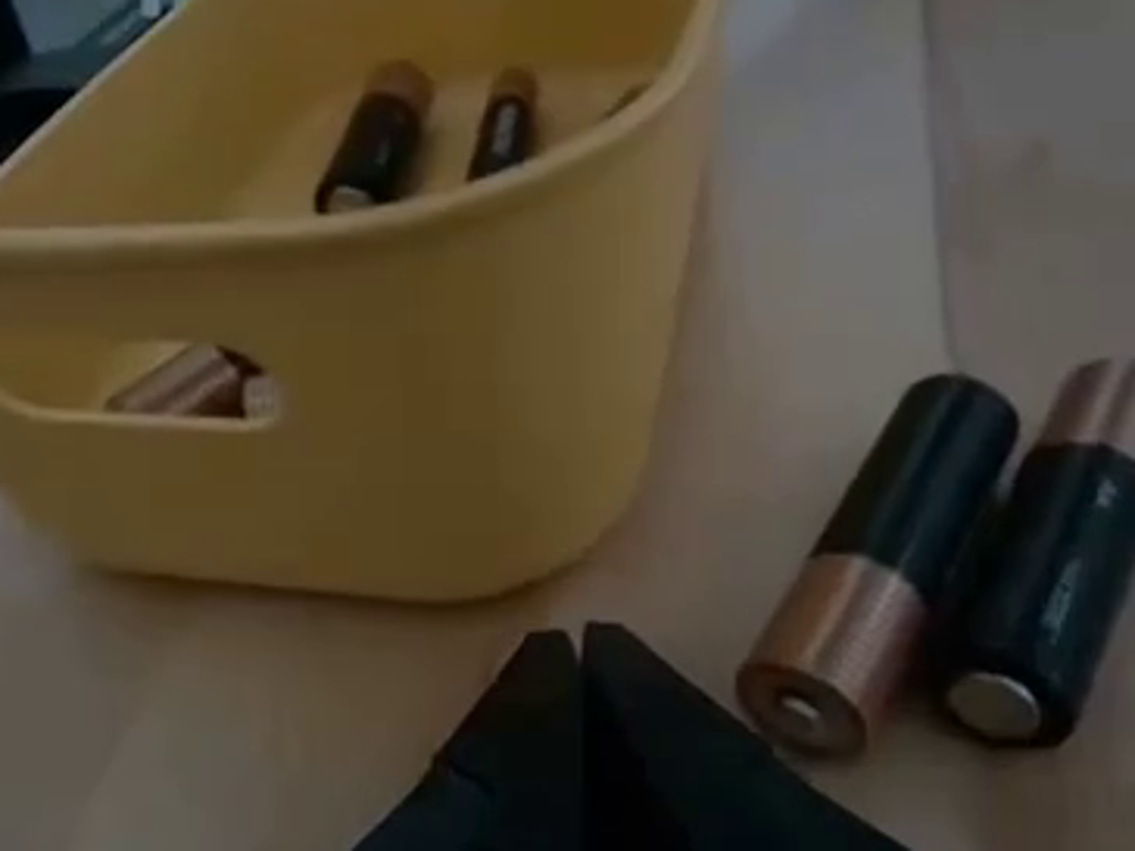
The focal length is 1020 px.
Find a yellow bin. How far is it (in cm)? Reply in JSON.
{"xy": [453, 319], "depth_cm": 8.6}
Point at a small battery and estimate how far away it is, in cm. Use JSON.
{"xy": [369, 169], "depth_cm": 19.3}
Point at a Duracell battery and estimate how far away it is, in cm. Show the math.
Pixel: (840, 640)
Edge pixels: (825, 531), (941, 599)
Size in pixels = √((941 - 825)² + (599 - 531)²) = 134 px
Actual size ≈ 1.3 cm
Distance from the camera = focal length × actual size / size in pixels = 1020 × 1.3 / 134 = 9.9 cm
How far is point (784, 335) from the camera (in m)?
0.146
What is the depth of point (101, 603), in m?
0.134
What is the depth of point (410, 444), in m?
0.098
